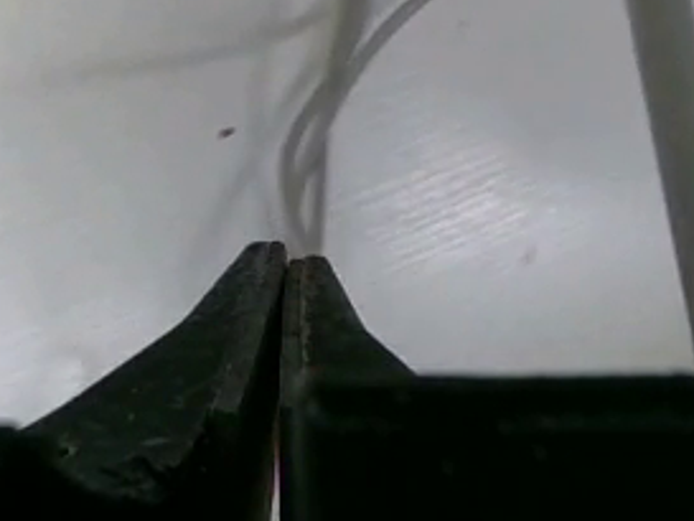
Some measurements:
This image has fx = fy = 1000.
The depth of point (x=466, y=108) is 308 millimeters.
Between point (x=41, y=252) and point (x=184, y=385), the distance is 200 millimeters.
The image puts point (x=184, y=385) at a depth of 90 millimeters.
